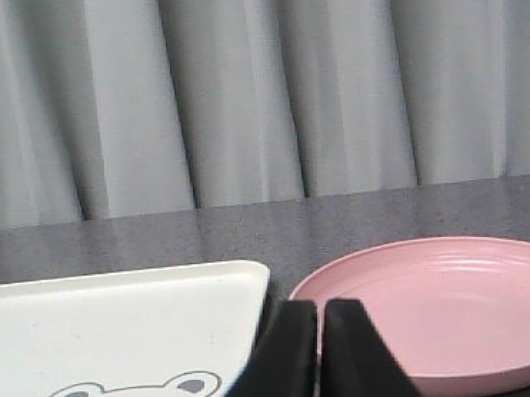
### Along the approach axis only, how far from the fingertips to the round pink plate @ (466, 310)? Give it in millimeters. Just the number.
304

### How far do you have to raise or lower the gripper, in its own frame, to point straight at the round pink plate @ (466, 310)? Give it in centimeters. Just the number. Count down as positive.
18

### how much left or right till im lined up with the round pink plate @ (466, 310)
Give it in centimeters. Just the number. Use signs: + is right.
10

